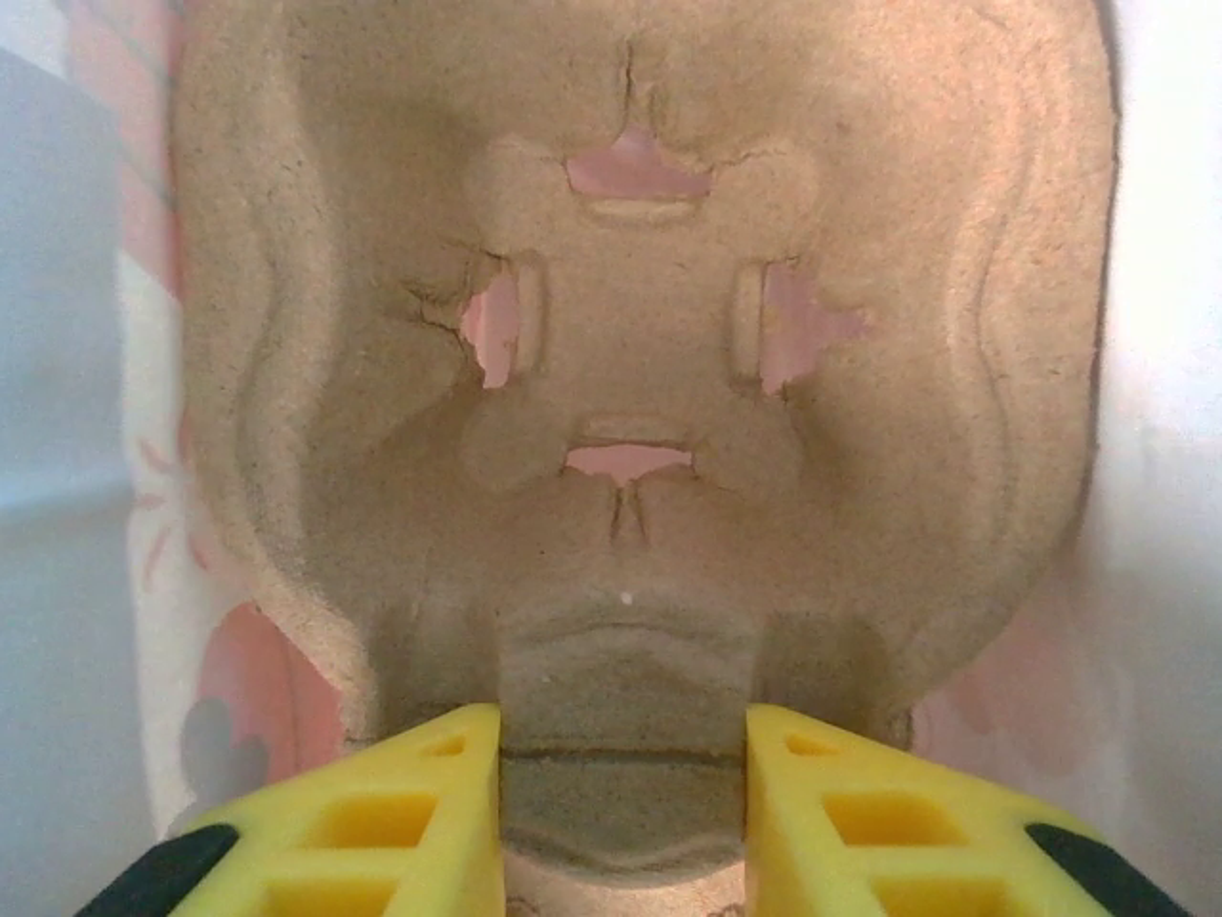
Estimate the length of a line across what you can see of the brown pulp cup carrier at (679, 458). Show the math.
Physical size ≈ 10.8 cm
Endpoints: (186, 458), (1091, 458)
Size in the image = 1091 − 186 = 905 px
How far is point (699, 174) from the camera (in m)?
0.113
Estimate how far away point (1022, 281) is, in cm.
8.8
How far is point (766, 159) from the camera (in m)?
0.108
